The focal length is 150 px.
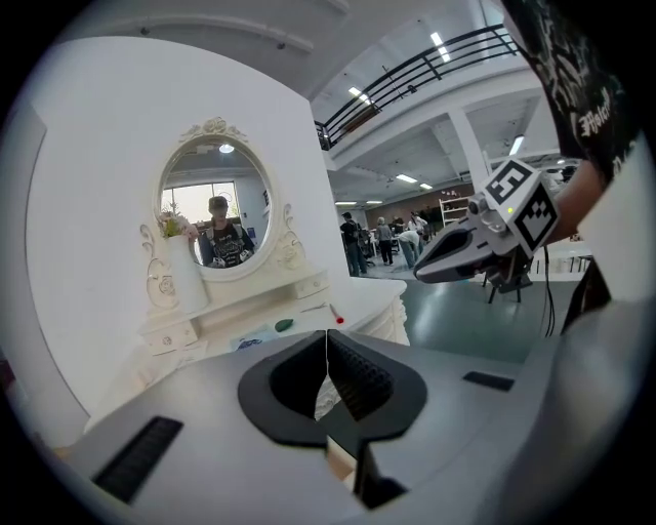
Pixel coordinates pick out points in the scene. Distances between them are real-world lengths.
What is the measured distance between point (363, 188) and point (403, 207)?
1.85m

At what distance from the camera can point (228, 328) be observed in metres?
0.43

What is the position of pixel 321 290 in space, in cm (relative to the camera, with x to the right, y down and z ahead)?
(-2.3, 13.5, 65.8)

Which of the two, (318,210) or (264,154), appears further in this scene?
(318,210)

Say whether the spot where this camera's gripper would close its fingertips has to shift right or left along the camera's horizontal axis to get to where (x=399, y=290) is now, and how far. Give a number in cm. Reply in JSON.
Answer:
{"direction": "right", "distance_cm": 24.2}

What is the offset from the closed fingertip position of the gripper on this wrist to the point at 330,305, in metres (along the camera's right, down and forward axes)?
(0.005, 0.097, 0.385)

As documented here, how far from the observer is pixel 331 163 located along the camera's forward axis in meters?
3.10

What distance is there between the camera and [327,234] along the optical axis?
0.87 m

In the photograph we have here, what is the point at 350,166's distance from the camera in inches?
124.76

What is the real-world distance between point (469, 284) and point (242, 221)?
278.0 centimetres

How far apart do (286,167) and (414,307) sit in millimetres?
1949

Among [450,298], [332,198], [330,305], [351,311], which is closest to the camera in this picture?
[351,311]

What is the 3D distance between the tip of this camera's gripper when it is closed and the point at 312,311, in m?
0.39

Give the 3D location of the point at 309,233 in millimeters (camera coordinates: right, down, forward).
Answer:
(-90, -134, 779)

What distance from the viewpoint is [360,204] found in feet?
16.79

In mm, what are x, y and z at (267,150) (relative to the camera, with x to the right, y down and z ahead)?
(-287, -529, 629)

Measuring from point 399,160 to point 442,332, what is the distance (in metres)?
3.85

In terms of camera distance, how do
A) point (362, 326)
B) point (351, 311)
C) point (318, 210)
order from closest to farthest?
point (362, 326) < point (351, 311) < point (318, 210)

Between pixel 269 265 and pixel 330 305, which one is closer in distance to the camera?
pixel 330 305

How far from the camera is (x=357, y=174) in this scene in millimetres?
3574

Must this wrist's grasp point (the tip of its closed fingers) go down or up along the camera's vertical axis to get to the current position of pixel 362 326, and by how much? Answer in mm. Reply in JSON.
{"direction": "down", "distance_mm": 116}

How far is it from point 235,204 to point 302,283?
1.447 ft

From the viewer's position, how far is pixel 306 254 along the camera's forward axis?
0.76 metres

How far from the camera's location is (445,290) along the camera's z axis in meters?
1.85

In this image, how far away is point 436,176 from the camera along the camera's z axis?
14.541 ft

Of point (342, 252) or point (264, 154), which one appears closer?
point (264, 154)

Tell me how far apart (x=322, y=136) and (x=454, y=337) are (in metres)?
4.27
